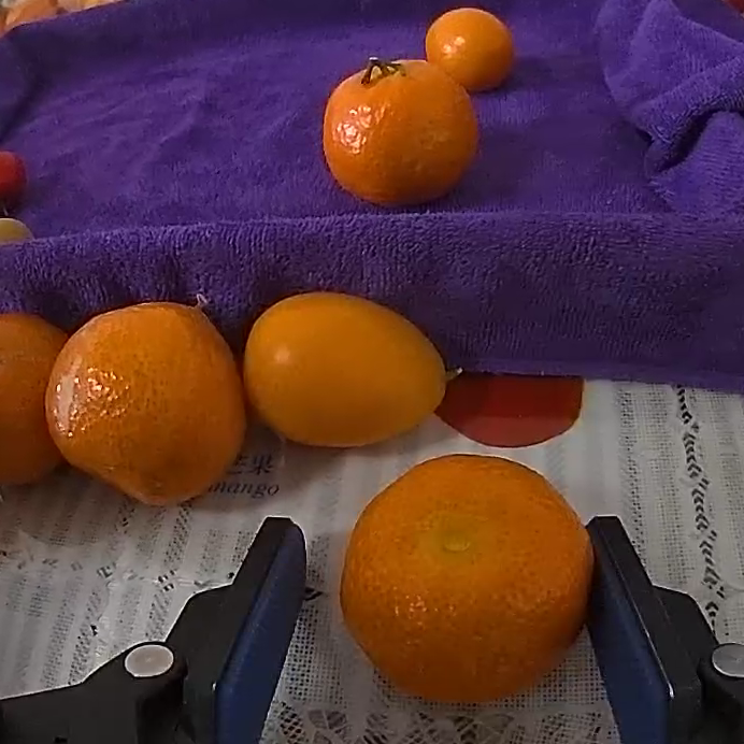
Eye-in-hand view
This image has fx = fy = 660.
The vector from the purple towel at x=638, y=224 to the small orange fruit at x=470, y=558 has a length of 7.5 cm.
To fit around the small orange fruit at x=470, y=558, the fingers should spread 3.9 cm.
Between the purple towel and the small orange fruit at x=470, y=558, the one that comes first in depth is the small orange fruit.
